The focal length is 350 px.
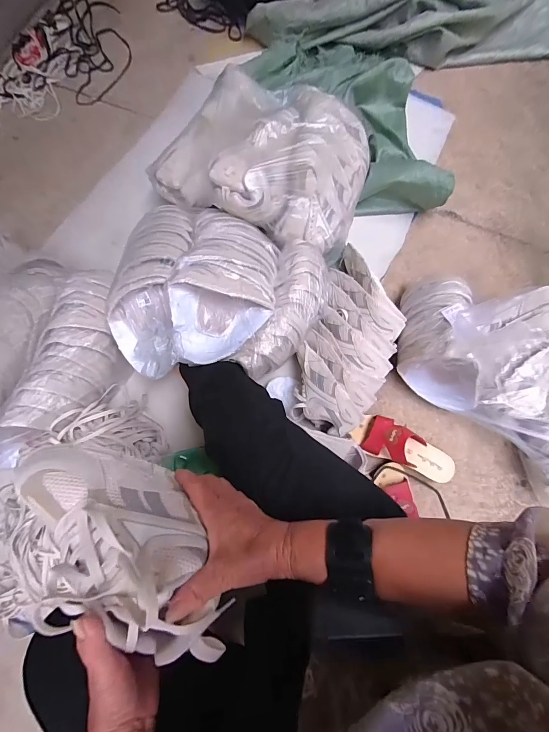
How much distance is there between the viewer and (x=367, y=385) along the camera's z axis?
68.3 cm

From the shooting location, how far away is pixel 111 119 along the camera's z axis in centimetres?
102.1

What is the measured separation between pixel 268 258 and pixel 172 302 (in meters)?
0.22

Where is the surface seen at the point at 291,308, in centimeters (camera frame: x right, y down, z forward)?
(3.3, -10.9, 66.3)

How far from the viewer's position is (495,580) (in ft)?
0.79

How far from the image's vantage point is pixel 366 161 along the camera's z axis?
0.80 meters

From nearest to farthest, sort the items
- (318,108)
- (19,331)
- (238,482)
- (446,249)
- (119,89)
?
1. (238,482)
2. (19,331)
3. (318,108)
4. (446,249)
5. (119,89)

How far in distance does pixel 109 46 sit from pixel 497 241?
4.202ft

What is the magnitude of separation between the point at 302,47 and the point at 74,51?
697 millimetres

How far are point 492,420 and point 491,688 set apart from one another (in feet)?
2.18

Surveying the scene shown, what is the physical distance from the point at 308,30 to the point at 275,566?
4.248 ft

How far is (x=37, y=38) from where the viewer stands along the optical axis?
1.05m

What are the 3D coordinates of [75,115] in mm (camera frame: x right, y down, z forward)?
(-582, -730, 1013)

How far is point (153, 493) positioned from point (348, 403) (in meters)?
0.43

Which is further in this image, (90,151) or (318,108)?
(90,151)

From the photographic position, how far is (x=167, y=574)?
0.28 meters

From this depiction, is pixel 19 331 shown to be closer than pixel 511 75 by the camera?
Yes

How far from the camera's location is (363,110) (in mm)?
970

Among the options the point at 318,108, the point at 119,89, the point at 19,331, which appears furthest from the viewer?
the point at 119,89

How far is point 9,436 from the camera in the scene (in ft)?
2.14

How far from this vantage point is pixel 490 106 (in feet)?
3.41

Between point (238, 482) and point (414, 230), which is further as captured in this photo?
point (414, 230)

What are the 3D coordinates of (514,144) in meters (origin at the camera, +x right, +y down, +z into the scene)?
(0.697, -0.645, 1.011)
